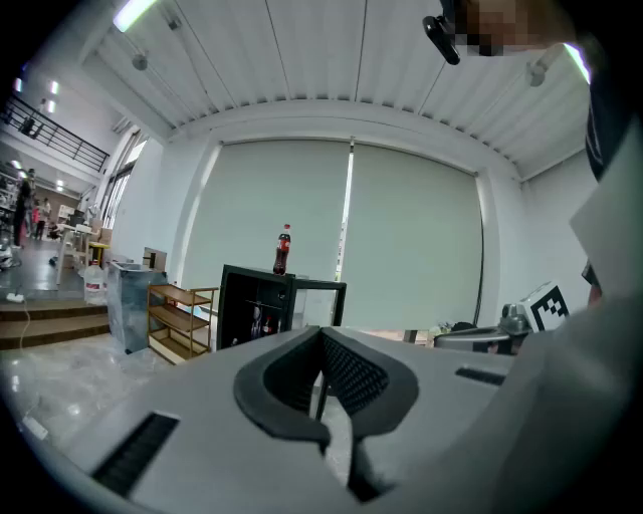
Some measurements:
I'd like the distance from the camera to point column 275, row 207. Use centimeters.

151.1 centimeters

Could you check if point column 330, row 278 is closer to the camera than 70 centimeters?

No

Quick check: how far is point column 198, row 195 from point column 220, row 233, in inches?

26.4 inches

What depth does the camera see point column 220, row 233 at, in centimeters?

150.3 centimeters

